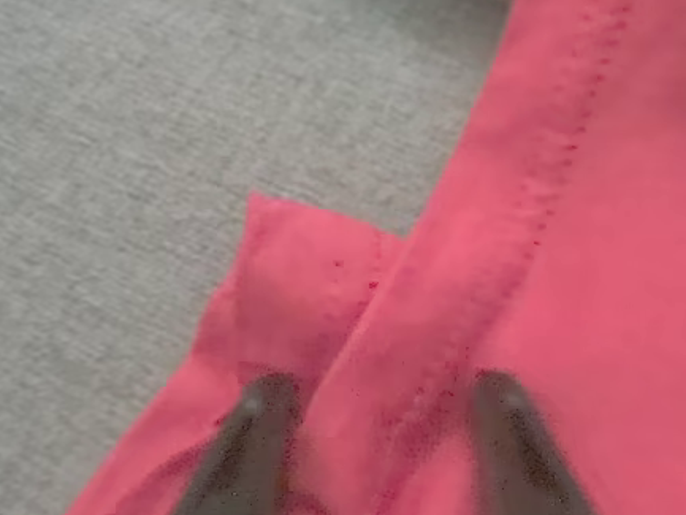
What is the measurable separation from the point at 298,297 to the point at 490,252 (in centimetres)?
2.8

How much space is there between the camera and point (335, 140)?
0.393 feet

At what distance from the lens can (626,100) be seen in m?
0.114

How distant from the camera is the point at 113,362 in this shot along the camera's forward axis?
4.04 inches

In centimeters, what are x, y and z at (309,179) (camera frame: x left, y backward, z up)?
(0.5, -11.6, 1.1)

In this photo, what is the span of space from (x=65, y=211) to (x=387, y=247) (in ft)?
0.153

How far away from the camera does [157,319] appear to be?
0.346ft

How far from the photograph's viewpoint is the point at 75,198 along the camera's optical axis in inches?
4.58

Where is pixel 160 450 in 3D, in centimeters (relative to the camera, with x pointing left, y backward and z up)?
(2.3, -9.9, -2.5)

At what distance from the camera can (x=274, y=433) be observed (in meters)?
0.091

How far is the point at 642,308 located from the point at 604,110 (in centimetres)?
3.1

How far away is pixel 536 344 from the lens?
10.3cm

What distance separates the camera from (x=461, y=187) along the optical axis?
0.377ft

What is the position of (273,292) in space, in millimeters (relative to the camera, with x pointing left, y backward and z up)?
(9, -106, -5)

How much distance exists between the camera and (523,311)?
0.349 feet

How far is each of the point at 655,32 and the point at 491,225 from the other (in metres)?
0.035

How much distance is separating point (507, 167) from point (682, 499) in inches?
2.07
